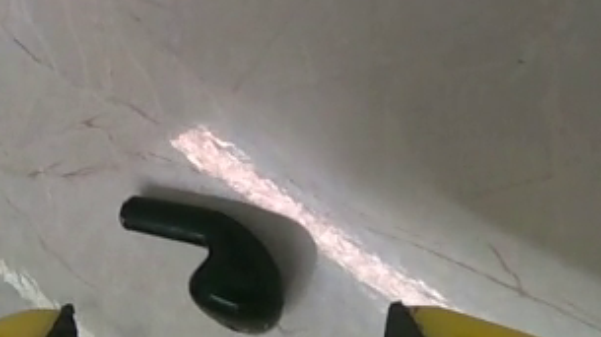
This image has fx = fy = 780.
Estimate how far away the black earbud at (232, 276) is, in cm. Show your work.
True size ≈ 2.8 cm
Edge pixels: (159, 199), (276, 322)
Size in pixels = √((276 − 159)² + (322 − 199)²) = 170 px
Depth = focal length × true size ÷ size in pixels = 780 × 2.8 ÷ 170 = 12.8 cm
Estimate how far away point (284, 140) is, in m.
0.122
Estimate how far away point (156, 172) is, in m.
0.135
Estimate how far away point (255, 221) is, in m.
0.127
